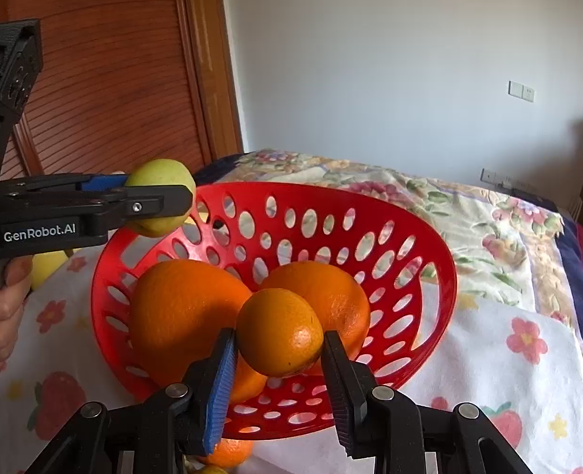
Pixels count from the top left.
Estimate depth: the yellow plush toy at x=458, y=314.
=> The camera can't see the yellow plush toy from here.
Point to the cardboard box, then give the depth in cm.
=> There isn't a cardboard box in this view.
At what distance from the camera does point x=172, y=143 appear?
=> Roughly 100.6 centimetres.
Locate the red perforated basket and estimate the distance from the camera (cm).
=> x=433, y=250, 17.8 centimetres
Point to a small orange, then give the depth in cm.
=> x=227, y=451, 13.3 centimetres
